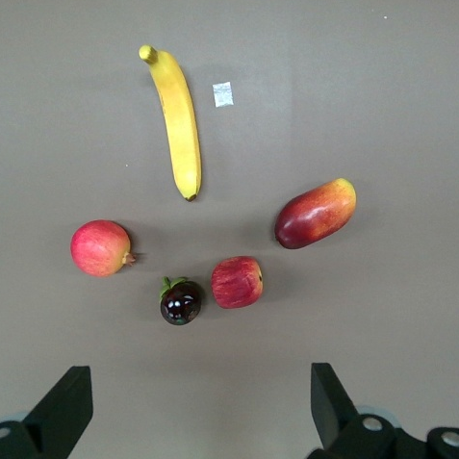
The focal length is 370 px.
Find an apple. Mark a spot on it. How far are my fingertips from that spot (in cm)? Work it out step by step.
Where the fingertips would meet: pixel (203, 373), depth ~ 16.4 cm
Apple: pixel (236, 276), depth ~ 49.5 cm
Ahead = object depth - fingertip depth = 49.5 - 16.4 = 33.1 cm
Right of the fingertips ~ 2.2 cm
Down from the fingertips ~ -0.3 cm
Straight-line distance = sqrt(ahead**2 + right**2 + down**2) = sqrt(33.1**2 + 2.2**2 + (-0.3)**2) = 33.2 cm
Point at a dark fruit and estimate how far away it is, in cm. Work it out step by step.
Pixel: (180, 294)
Edge pixels: (180, 278), (180, 324)
Size in pixels = 324 - 278 = 46 px
Actual size ~ 6.5 cm
Distance from the camera = focal length * actual size / size in pixels = 370 * 6.5 / 46 = 52.3 cm
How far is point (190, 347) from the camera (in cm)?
58.8
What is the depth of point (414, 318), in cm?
56.2
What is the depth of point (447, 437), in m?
0.096
